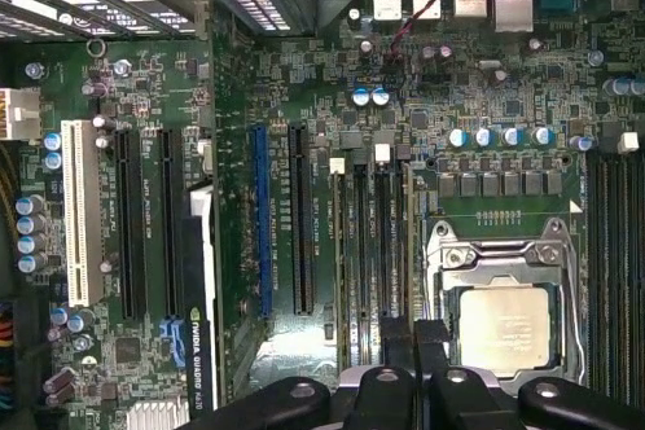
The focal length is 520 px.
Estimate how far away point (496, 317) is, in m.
0.244
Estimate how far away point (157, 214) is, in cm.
24.6
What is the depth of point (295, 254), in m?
0.242
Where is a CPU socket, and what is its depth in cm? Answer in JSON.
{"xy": [504, 324], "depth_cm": 24.5}
